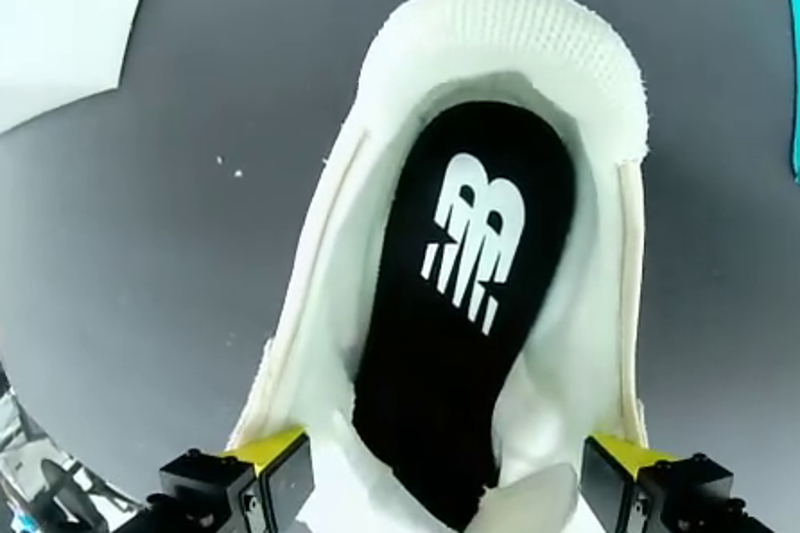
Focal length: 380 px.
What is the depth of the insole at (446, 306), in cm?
13.4
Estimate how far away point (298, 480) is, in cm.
9.3
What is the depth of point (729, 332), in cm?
17.2
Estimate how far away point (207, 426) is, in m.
0.214
